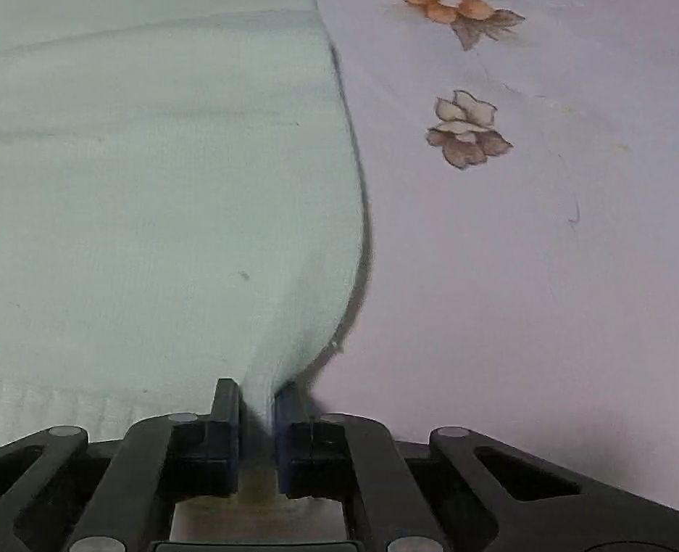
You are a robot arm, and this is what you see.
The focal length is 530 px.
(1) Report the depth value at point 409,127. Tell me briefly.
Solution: Roughly 22.5 centimeters from the viewpoint.
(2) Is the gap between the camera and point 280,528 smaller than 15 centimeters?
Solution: yes
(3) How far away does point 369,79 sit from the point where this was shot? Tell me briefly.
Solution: 24.5 centimeters or so.
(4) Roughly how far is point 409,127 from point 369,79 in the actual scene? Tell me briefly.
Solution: Somewhere around 3.9 centimeters.
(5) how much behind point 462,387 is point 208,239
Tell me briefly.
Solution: Roughly 2.6 centimeters.
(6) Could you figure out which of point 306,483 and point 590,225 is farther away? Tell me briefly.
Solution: Probably point 590,225.
